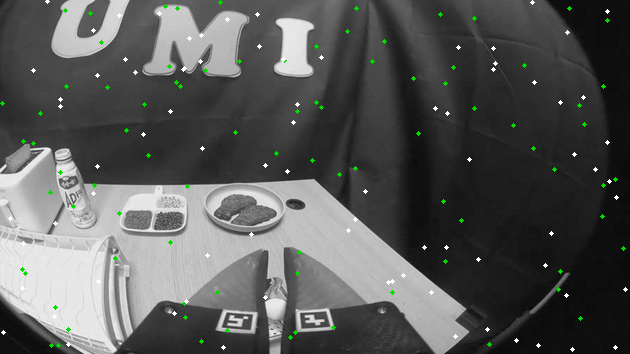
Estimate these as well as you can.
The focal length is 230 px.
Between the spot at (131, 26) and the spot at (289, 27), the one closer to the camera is the spot at (131, 26).
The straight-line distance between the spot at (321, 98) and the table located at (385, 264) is 747 mm.
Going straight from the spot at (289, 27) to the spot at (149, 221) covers 892 mm.
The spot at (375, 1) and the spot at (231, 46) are 815 mm apart.
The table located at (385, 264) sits 420 mm from the camera.
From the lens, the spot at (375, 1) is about 789 mm away.
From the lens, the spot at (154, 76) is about 508 mm away.
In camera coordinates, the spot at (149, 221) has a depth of 380 mm.
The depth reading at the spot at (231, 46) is 619 mm.
